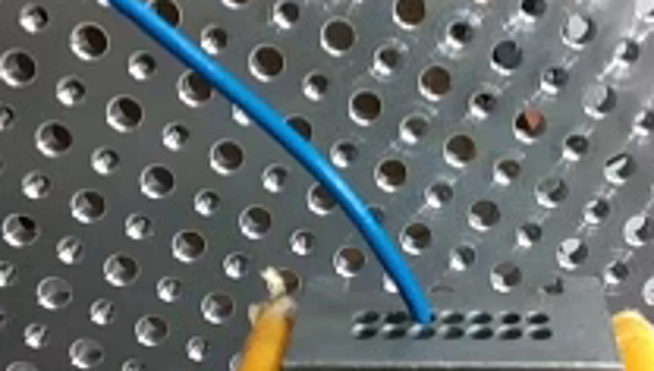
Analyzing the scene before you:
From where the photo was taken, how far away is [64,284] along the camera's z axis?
281 mm

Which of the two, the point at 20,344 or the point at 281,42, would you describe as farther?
the point at 20,344

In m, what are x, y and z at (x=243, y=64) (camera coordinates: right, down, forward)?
(-0.022, -0.032, 0.253)

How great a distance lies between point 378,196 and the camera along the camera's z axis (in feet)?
0.86

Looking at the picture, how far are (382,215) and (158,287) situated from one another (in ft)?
0.22

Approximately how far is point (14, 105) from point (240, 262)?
0.07 metres

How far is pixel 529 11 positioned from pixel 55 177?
0.14 meters

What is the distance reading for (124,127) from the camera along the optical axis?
0.857 ft

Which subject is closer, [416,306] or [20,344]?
[416,306]

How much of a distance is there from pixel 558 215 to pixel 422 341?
149 mm

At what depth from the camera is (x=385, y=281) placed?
270 millimetres

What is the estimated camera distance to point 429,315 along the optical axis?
0.13 m

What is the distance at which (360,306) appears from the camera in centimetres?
13.0

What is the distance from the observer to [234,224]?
0.27m

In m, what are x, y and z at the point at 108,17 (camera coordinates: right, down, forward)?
(-0.055, -0.043, 0.251)

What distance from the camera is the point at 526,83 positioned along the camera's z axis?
0.25 metres

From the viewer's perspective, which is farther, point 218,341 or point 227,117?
point 218,341

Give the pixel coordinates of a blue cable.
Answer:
[240,92]
